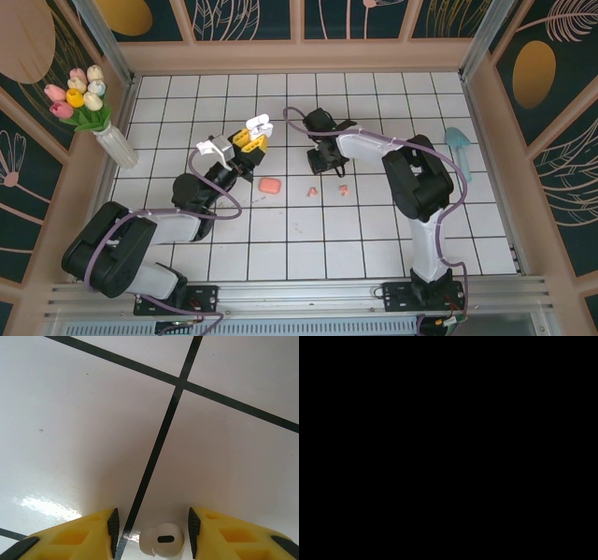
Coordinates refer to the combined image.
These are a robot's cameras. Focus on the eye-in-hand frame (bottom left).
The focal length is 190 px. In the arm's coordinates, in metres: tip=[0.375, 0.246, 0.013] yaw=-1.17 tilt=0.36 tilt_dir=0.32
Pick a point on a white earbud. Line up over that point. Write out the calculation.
White earbud: at (161, 539)
Going straight down, the gripper lands at: (153, 515)
Gap right in the picture ≈ 0.003 m
Gap up in the picture ≈ -0.009 m
Picture right, in the arm's axes = (cos(yaw), sin(yaw)) = (cos(-1.17), sin(-1.17)) = (0.390, -0.921)
Picture up, in the arm's axes = (-sin(yaw), cos(yaw)) = (0.921, 0.390)
Move = gap right × picture right + gap up × picture up = 0.003 × (0.390, -0.921) + (-0.009) × (0.921, 0.390) = (-0.007, -0.006) m
New position = tip + move = (0.375, 0.246) + (-0.007, -0.006) = (0.368, 0.240) m
Distance to move = √((-0.007)² + (-0.006)²) = 0.009 m
Lined up before the move (within 0.02 m)? 0.009 < 0.02, so yes
